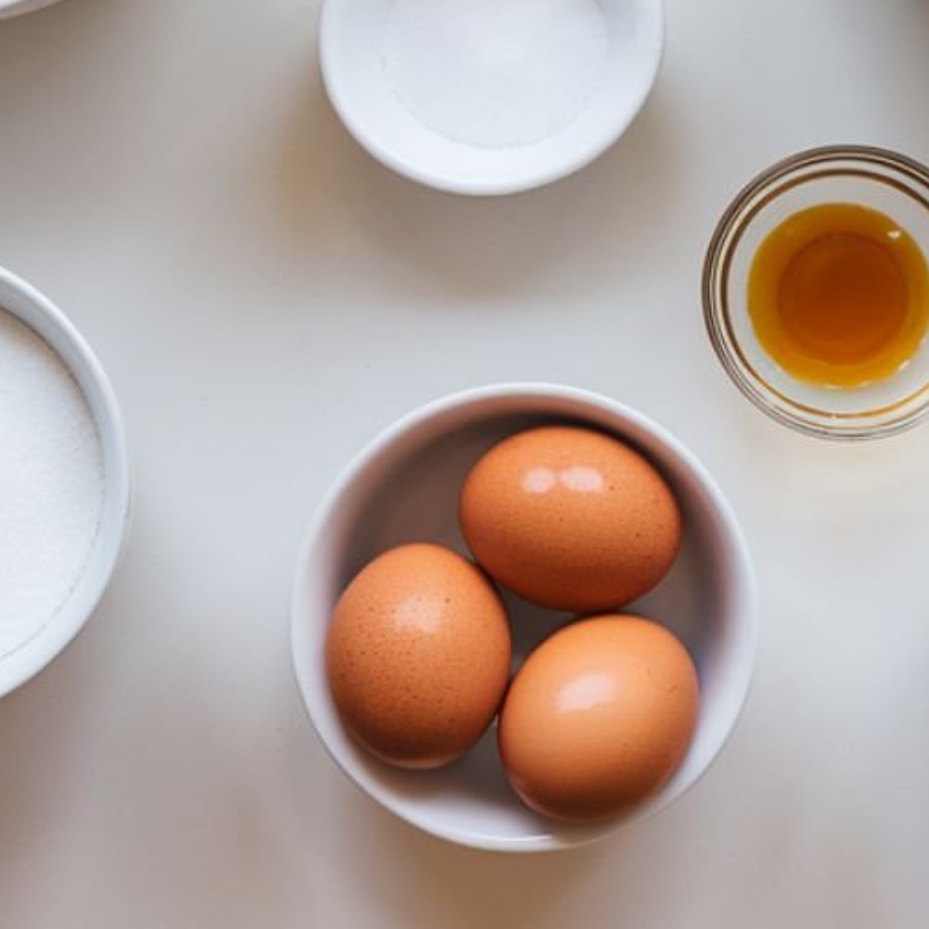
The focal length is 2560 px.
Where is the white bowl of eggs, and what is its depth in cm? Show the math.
Position in the image: (524, 620)
Edge pixels: (395, 810), (651, 424)
Apparent size = √((651 − 395)² + (810 − 424)²) = 463 px
Physical size ≈ 11.3 cm
Distance = focal length × physical size / apparent size = 2560 × 11.3 / 463 = 62.5 cm
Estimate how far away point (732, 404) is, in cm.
67.6
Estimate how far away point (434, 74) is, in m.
0.665
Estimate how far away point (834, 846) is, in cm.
67.1
